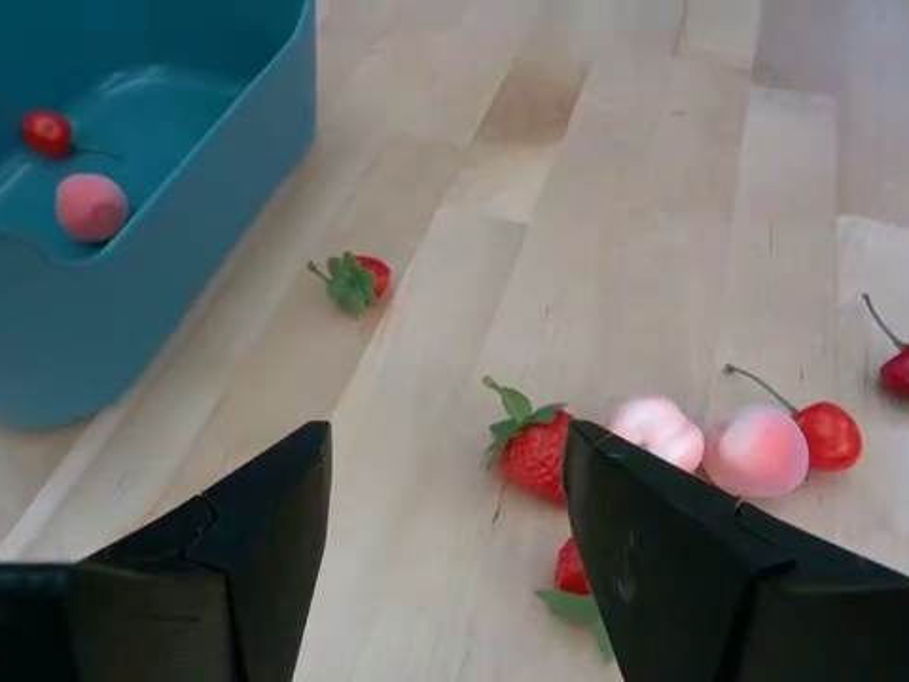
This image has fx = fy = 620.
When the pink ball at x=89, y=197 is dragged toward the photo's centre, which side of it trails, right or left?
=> left
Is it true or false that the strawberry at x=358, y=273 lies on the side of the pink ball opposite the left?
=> true
